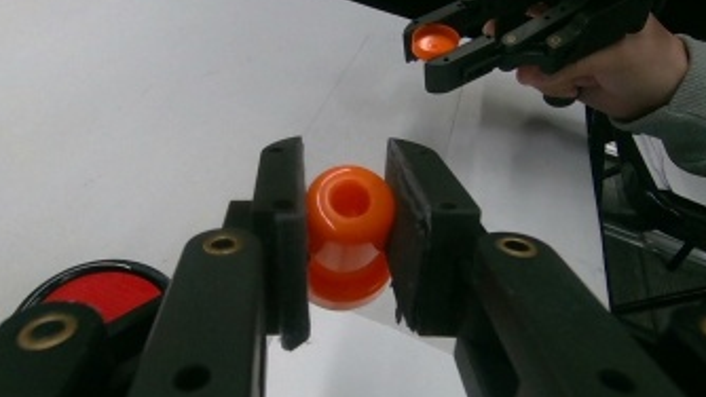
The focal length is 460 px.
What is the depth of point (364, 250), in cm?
9.8
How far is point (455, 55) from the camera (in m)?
0.251
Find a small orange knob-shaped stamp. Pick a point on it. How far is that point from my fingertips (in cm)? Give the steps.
Where the fingertips would meet: at (333, 202), depth ≈ 10.8 cm
Small orange knob-shaped stamp: at (347, 195), depth ≈ 10.0 cm
Ahead = object depth - fingertip depth = 10.0 - 10.8 = -0.8 cm
Right of the fingertips ≈ 0.3 cm
Down from the fingertips ≈ -0.1 cm
Straight-line distance = √(ahead² + right² + down²) = √((-0.8)² + 0.3² + (-0.1)²) = 0.9 cm
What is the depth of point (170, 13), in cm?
37.5
